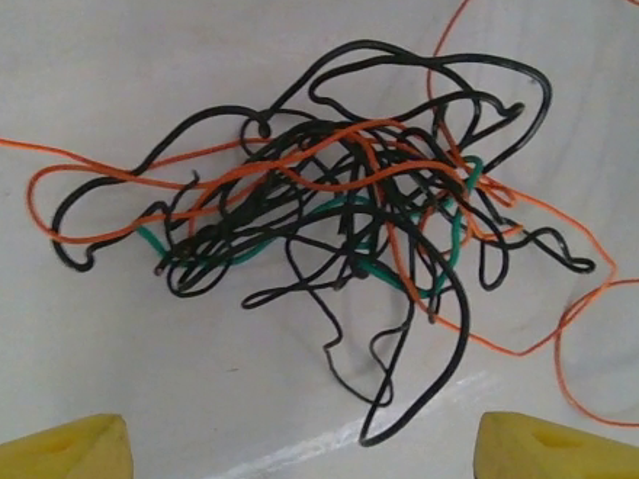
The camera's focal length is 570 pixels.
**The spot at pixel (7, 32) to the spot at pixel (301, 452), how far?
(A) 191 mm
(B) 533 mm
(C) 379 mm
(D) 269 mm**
A

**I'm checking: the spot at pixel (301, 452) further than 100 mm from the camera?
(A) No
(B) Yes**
B

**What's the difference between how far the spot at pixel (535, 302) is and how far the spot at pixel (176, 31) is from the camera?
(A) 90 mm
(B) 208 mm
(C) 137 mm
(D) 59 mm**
D

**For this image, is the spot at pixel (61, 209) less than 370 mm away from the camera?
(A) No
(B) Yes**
B

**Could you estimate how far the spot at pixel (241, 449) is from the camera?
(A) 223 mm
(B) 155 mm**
A

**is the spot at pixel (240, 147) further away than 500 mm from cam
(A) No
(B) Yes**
A

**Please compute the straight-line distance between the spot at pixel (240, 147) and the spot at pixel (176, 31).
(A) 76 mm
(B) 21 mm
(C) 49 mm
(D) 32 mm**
C

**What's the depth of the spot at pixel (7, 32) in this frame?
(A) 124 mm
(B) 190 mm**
B

